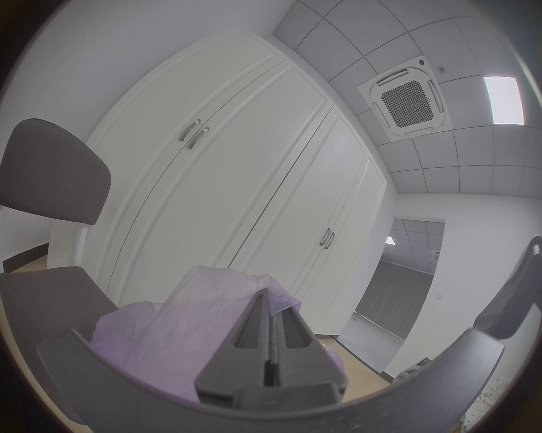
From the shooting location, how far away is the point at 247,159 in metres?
0.56

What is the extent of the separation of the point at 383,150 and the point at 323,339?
3051 mm

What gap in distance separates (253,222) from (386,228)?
263.7 cm

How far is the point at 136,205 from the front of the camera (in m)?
0.41

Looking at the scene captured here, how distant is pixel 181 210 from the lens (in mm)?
478

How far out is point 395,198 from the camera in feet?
7.44

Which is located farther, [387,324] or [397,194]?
[387,324]

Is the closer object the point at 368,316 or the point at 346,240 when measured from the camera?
the point at 346,240

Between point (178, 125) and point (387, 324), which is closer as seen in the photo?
point (178, 125)

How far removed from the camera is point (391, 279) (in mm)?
4987

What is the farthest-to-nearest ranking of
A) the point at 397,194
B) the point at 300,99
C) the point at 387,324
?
the point at 387,324 > the point at 397,194 > the point at 300,99

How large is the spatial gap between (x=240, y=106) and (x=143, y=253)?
2.295ft

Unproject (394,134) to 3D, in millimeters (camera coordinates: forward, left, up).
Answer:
(1435, -1666, 1119)

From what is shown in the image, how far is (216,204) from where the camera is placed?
529 mm

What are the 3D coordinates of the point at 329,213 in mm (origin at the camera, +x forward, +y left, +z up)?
(759, -316, 21)

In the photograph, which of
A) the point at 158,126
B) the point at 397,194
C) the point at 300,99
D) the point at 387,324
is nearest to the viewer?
the point at 158,126

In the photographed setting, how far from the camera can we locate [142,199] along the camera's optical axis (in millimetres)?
414

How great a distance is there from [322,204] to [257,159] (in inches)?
15.60

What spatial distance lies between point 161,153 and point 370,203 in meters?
1.23

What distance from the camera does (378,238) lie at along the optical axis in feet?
6.76

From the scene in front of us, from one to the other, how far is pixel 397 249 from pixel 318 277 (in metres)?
5.59

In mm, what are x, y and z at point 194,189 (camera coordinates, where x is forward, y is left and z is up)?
(490, 278, 101)

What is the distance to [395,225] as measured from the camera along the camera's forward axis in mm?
3253
